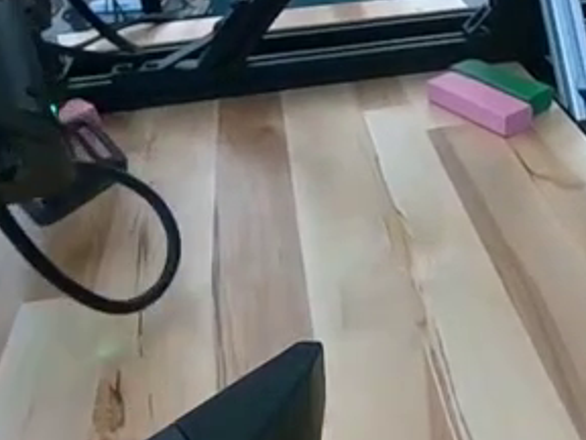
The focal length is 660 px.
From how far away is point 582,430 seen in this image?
21.8cm

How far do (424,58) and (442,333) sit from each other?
279mm

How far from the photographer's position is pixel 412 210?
1.138 feet

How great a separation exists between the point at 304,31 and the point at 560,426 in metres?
0.39

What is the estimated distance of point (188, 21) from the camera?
63.0 cm

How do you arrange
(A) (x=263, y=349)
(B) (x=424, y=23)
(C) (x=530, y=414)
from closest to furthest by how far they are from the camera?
(C) (x=530, y=414) → (A) (x=263, y=349) → (B) (x=424, y=23)

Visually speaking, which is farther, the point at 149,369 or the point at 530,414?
the point at 149,369

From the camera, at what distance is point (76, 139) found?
0.35 metres

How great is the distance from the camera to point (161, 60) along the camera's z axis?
0.50 metres

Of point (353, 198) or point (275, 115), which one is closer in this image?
point (353, 198)

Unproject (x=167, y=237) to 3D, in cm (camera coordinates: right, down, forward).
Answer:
(-6.3, 0.9, 35.9)

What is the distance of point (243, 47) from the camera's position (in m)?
0.48

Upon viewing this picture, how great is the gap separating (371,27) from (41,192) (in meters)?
0.33

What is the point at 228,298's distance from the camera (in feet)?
1.02

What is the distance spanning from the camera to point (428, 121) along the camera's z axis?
0.43m

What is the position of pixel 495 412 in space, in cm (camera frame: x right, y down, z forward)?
(7.4, 7.1, 23.2)

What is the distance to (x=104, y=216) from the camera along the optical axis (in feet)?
1.27

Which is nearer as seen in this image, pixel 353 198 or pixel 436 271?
pixel 436 271

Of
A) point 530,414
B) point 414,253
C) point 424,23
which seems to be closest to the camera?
point 530,414

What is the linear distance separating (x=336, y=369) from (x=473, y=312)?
2.55 inches

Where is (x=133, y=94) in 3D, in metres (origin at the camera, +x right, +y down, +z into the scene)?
(-0.109, -0.087, 0.495)

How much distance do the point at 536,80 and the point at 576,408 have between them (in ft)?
0.87

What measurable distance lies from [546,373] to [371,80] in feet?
0.98
